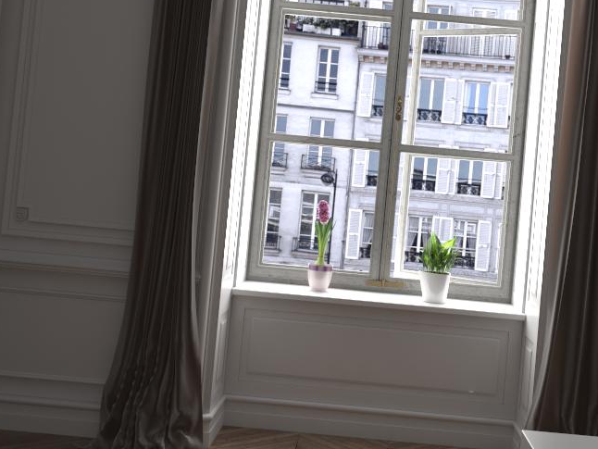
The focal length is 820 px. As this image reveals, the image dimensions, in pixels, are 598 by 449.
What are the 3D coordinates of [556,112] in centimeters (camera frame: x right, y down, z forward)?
(120, -52, 370)

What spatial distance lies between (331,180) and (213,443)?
372 centimetres

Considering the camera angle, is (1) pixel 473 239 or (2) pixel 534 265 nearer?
(2) pixel 534 265

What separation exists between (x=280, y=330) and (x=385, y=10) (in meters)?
1.80

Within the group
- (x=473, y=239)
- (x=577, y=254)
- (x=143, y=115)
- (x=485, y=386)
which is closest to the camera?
(x=577, y=254)

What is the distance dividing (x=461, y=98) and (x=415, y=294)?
3.22 m

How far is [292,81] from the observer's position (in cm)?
728

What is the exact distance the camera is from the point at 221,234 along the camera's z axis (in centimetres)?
385

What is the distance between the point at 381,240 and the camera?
4.46 m

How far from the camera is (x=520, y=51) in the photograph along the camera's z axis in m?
4.34

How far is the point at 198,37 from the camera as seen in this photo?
375cm

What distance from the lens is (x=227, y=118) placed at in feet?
12.5

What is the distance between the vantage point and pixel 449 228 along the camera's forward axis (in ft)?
23.8

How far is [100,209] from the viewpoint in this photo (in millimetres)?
3912

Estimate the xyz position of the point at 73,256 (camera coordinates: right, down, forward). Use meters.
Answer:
(-1.04, 0.14, 3.92)

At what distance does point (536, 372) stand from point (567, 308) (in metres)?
0.35

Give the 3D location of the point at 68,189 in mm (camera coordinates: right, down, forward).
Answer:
(-1075, -169, 3922)

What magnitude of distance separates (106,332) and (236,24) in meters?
1.55

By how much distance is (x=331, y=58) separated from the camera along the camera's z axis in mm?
7273

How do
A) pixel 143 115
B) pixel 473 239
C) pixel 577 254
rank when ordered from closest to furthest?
pixel 577 254
pixel 143 115
pixel 473 239

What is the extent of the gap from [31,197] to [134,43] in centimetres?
87

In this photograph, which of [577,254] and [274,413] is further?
[274,413]

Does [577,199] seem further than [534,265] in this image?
No
